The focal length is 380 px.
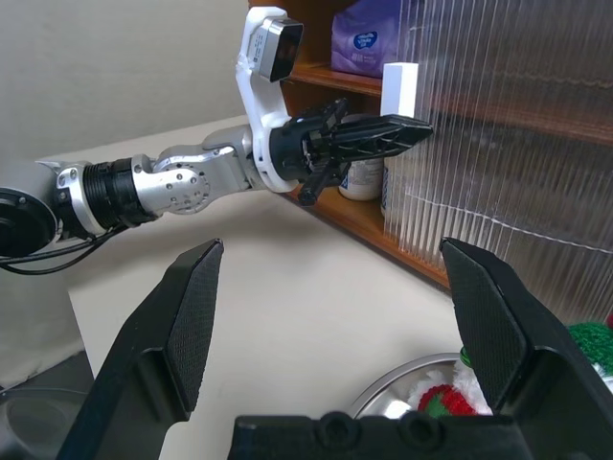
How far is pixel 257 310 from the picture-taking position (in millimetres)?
339

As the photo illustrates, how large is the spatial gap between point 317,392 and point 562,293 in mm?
184

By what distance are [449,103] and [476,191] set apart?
6.7 centimetres

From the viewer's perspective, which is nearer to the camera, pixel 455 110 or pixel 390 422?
pixel 390 422

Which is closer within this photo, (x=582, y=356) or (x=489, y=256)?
(x=582, y=356)

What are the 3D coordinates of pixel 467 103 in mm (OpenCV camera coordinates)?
(116, -87, 262)

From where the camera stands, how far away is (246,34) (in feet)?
0.845

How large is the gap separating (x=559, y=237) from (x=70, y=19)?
3.492ft

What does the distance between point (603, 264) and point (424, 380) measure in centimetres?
13.3

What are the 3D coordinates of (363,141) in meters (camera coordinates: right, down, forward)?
(0.043, -0.061, 0.262)

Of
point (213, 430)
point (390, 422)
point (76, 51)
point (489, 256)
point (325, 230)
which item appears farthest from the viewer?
point (76, 51)

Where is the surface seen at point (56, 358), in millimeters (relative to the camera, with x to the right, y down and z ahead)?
(-774, 411, 1182)

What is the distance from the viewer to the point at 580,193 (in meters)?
0.229

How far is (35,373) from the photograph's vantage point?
1152mm

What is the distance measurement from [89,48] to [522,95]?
1.006m

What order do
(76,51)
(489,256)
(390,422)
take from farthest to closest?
(76,51), (489,256), (390,422)

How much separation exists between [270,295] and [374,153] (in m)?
0.165

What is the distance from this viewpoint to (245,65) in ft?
0.893

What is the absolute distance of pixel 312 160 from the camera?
28.1 cm

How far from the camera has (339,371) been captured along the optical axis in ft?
0.928

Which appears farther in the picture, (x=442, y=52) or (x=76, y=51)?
(x=76, y=51)

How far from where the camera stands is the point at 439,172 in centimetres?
30.0

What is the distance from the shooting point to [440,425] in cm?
6.1
